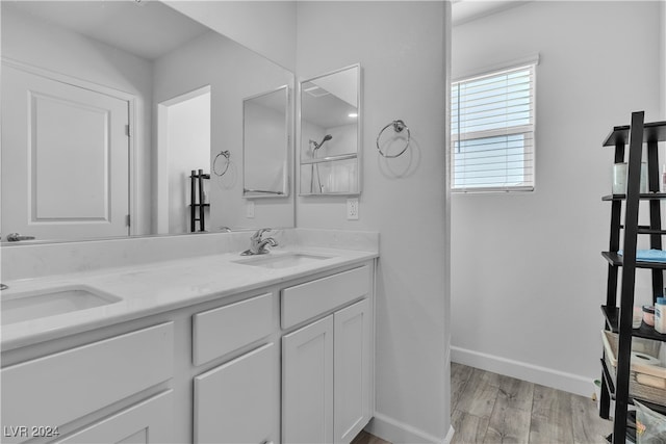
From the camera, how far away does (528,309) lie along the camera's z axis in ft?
7.29

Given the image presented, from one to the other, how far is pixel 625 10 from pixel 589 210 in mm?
1166

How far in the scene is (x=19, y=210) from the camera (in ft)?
3.40

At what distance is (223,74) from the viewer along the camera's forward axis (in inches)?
65.4

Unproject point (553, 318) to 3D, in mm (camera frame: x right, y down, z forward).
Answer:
(1455, 640, 2143)

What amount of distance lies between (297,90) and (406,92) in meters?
0.74

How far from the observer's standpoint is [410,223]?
162 centimetres

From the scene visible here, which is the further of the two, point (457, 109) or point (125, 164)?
point (457, 109)

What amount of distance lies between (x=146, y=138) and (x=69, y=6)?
486 millimetres

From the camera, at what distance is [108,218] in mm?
1246

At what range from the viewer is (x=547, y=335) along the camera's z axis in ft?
7.07

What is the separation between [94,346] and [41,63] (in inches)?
39.6

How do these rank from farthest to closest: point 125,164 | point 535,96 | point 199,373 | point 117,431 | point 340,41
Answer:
point 535,96, point 340,41, point 125,164, point 199,373, point 117,431

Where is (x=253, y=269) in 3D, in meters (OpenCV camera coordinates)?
(-0.30, 0.18, 1.22)

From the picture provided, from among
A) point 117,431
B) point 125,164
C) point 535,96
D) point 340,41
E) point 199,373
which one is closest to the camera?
point 117,431

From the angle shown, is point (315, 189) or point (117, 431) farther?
point (315, 189)

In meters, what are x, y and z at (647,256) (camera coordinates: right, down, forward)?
(1.25, 0.14, 1.29)

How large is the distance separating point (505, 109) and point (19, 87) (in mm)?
2574

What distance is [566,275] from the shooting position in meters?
2.09

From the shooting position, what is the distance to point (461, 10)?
2.30 m

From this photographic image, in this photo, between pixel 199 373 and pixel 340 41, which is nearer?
pixel 199 373

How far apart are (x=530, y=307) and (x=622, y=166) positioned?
1.16m

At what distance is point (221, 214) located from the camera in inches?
66.8
